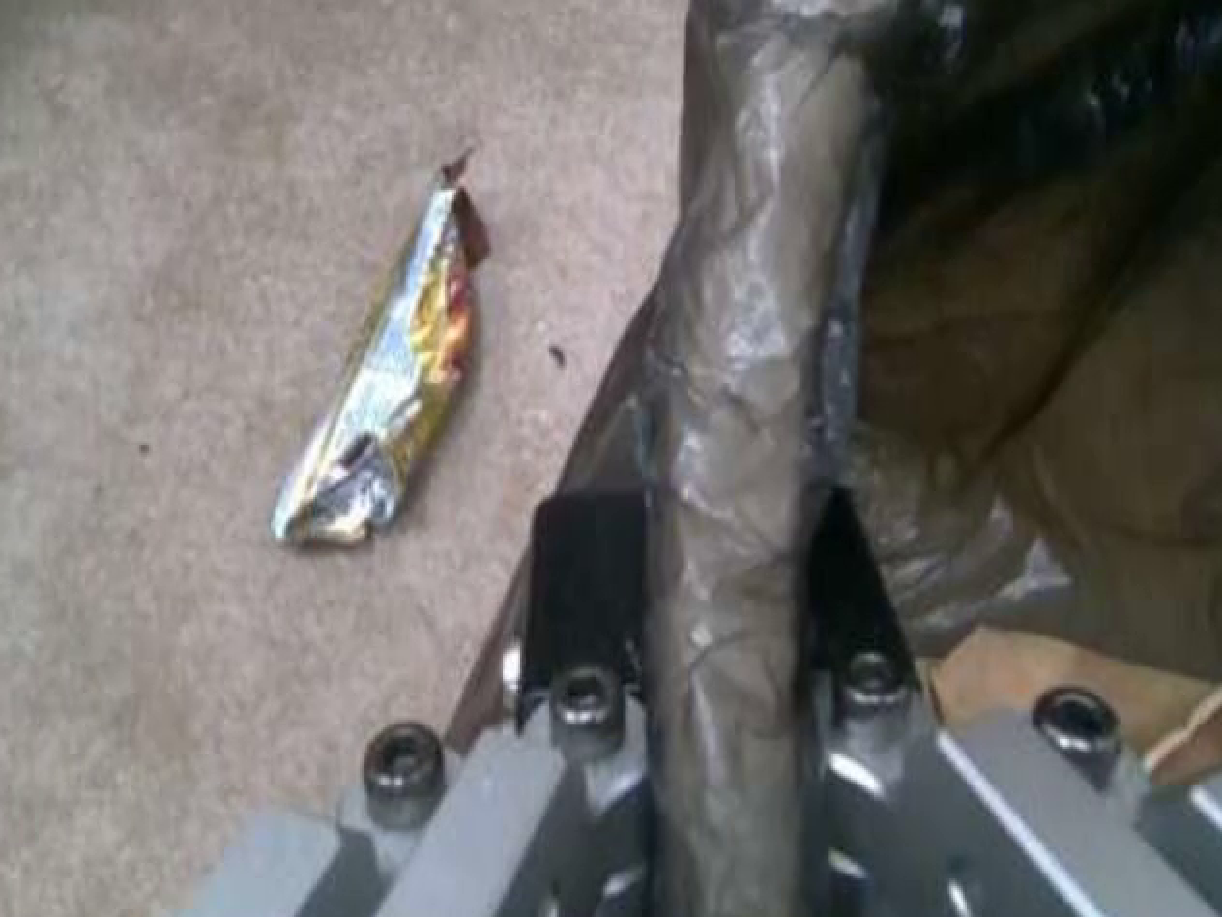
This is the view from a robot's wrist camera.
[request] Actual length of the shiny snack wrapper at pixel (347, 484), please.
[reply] Physically, the shiny snack wrapper at pixel (347, 484) is about 18.4 centimeters in length.
